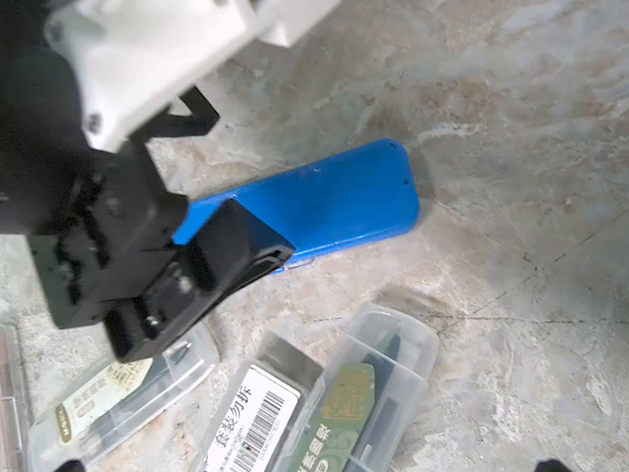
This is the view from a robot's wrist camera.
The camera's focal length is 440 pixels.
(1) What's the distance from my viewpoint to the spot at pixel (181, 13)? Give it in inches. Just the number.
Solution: 4.9
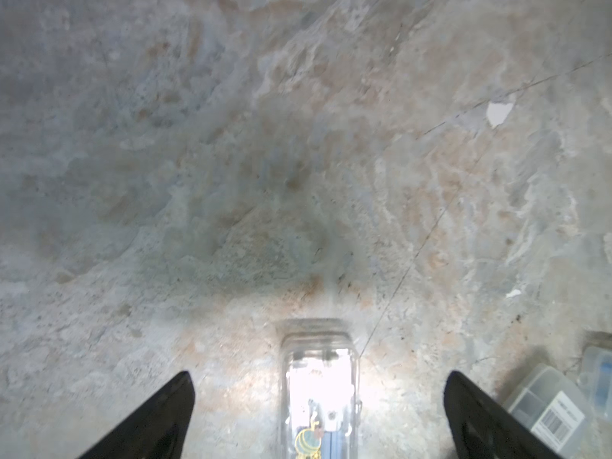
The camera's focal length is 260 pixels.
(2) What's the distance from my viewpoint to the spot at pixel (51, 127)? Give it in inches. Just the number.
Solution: 5.6
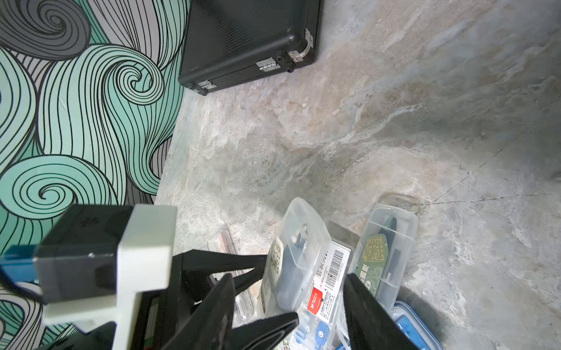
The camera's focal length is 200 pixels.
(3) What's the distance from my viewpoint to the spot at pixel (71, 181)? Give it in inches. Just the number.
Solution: 17.6
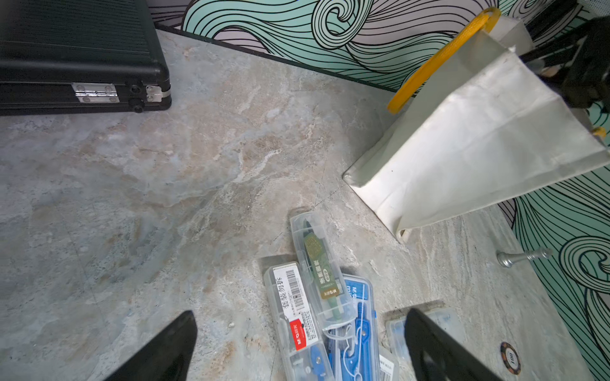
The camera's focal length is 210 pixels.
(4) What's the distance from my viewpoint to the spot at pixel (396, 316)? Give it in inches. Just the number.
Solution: 11.8
